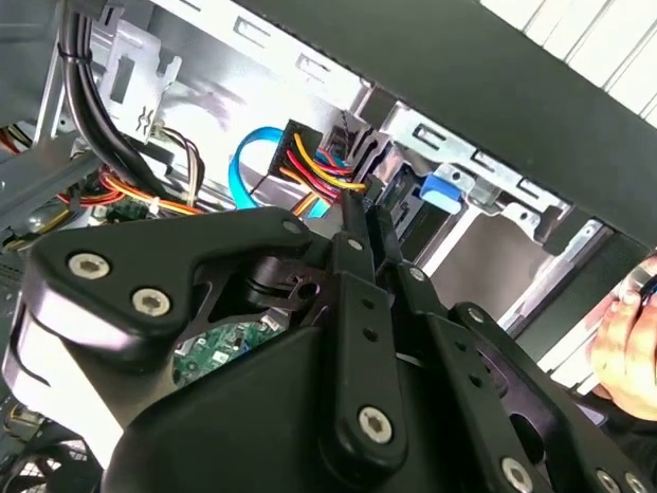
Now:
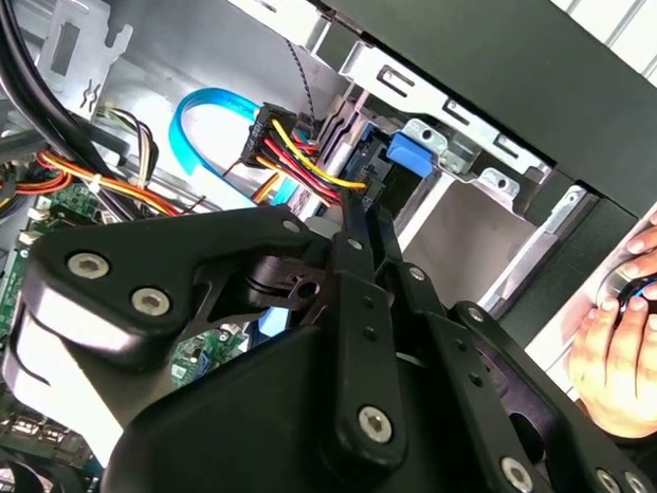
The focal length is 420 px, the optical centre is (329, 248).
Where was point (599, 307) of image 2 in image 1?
[621, 300]
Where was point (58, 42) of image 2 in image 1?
[116, 75]
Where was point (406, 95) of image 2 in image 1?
[439, 148]
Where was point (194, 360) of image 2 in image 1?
[236, 348]
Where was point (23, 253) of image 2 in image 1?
hidden
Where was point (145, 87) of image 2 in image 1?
[188, 102]
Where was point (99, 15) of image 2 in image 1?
[152, 49]
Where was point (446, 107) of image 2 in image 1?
[474, 157]
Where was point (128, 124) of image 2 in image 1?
[177, 142]
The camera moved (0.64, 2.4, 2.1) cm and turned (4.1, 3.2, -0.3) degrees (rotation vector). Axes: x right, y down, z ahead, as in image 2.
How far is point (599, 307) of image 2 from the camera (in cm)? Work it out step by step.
Match in image 1: (621, 300)
Lens distortion: small
Corrected for the turn = (621, 300) rotated by (-4.1, -3.2, 0.3) degrees = (590, 330)
Shift in y = 330 - 307 = 23 px
Pixels from centre = 330 - 248 = 82 px
Depth = (focal length * move down - pixels from centre * move ahead) / shift = (420 * 2.4 - 82 * 2.1) / 23 = (1008 - 172.2) / 23 = 835.8 / 23 = 36.3 cm
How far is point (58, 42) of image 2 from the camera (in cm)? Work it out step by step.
Match in image 1: (116, 75)
Lens distortion: small
Corrected for the turn = (116, 75) rotated by (-4.1, -3.2, 0.3) degrees = (93, 103)
Shift in y = 103 - 42 = 61 px
Pixels from centre = 103 - 248 = -145 px
Depth = (focal length * move down - pixels from centre * move ahead) / shift = (420 * 2.4 - (-145) * 2.1) / 61 = (1008 - (-304.5)) / 61 = 1312.5 / 61 = 21.5 cm
